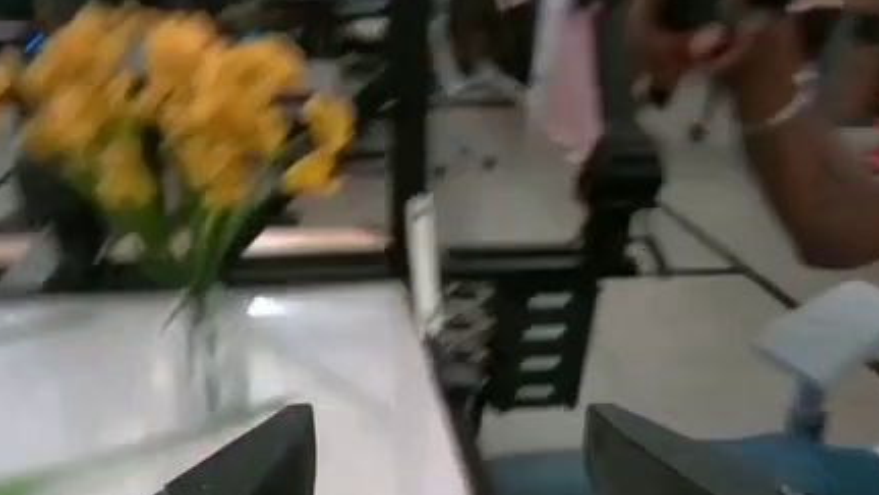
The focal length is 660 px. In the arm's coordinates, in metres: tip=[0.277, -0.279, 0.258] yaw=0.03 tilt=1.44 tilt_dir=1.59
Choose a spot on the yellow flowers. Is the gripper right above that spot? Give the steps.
Yellow flowers: at (151, 106)
Going straight down, the gripper lands: below the picture
Offset right in the picture ≈ -0.163 m
Offset up in the picture ≈ 0.351 m
Picture right, in the arm's axes = (cos(yaw), sin(yaw)) = (cos(0.03), sin(0.03)) = (1.000, 0.030)
Picture up, in the arm's axes = (-sin(yaw), cos(yaw)) = (-0.030, 1.000)
Move = offset right * picture right + offset up * picture up = -0.163 * (1.000, 0.030) + 0.351 * (-0.030, 1.000) = (-0.174, 0.346) m
Target = tip + move = (0.277, -0.279) + (-0.174, 0.346) = (0.103, 0.067) m
Distance to move = sqrt((-0.174)^2 + 0.346^2) = 0.387 m
Lined up (within 0.02 m)? 0.387 >= 0.02, so no
